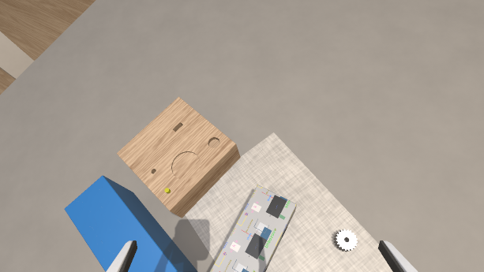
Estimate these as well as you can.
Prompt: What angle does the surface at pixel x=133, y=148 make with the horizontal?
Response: 0 degrees

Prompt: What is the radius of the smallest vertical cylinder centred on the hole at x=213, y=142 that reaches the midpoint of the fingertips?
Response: 19.5 cm

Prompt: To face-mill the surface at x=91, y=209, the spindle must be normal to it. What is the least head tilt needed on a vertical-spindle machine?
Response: 0 degrees

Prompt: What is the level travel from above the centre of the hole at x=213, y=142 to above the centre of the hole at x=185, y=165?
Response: 5.6 cm

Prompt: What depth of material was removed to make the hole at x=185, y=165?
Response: 0.3 cm

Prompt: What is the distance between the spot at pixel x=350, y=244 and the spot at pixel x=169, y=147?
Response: 30.1 cm

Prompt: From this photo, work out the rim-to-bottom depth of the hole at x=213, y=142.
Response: 0.8 cm

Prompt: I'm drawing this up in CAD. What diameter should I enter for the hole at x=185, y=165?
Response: 4.6 cm

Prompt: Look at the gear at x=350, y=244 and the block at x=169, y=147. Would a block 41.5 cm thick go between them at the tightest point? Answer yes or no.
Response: No

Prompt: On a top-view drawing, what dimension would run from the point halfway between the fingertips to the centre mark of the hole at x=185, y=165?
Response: 18.8 cm

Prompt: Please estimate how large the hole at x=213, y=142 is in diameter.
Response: 1.9 cm

